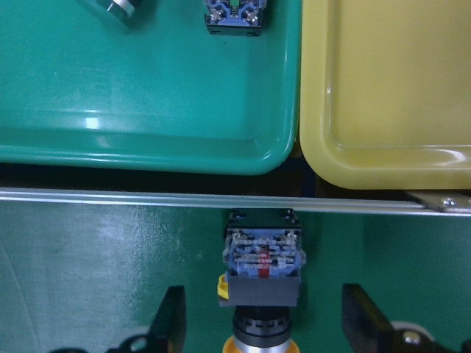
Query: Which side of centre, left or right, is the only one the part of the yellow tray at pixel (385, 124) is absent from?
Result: Left
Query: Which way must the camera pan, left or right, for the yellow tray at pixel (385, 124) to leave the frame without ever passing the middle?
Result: Left
